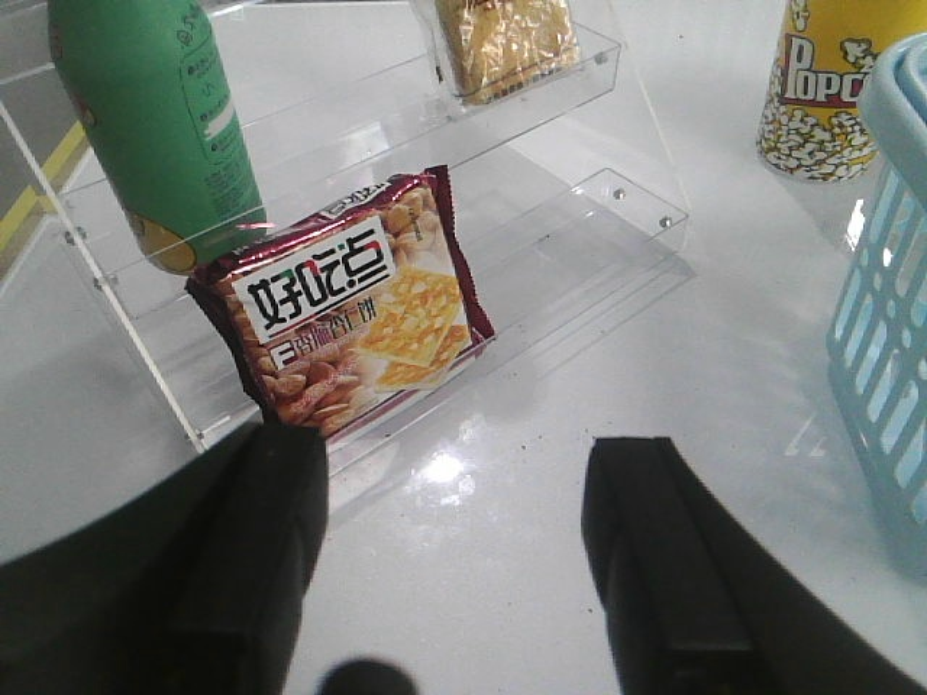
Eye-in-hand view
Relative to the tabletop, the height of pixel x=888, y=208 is thirteen centimetres.
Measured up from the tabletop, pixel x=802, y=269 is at zero centimetres.
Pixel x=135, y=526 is twenty-seven centimetres above the tabletop.
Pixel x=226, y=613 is twenty-seven centimetres above the tabletop.
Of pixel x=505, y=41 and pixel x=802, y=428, pixel x=802, y=428 is lower.
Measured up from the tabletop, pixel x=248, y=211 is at thirteen centimetres.
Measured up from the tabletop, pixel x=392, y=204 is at thirteen centimetres.
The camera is thirty-four centimetres above the tabletop.
